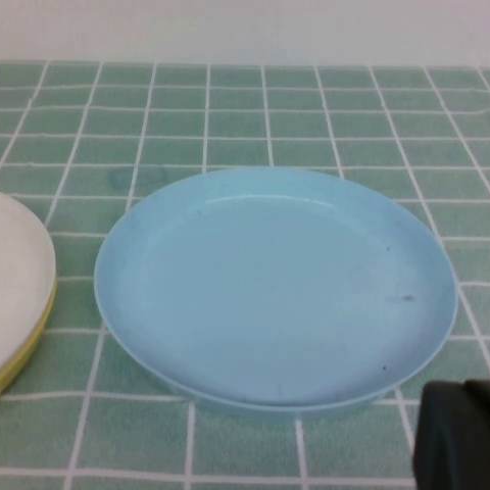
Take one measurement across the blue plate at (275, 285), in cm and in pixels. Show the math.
Actual size ≈ 18.8 cm
Edge pixels: (94, 273), (458, 306)
Size in pixels = √((458 - 94)² + (306 - 273)²) = 365 px
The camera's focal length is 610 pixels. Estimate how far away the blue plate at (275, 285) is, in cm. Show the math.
Depth = focal length · actual size / size in pixels = 610 · 18.8 / 365 = 31.4 cm
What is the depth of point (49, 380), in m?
0.296
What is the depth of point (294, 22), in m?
0.510
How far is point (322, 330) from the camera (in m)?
0.319
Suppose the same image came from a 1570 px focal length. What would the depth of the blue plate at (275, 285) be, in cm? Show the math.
Depth = focal length · actual size / size in pixels = 1570 · 18.8 / 365 = 80.9 cm
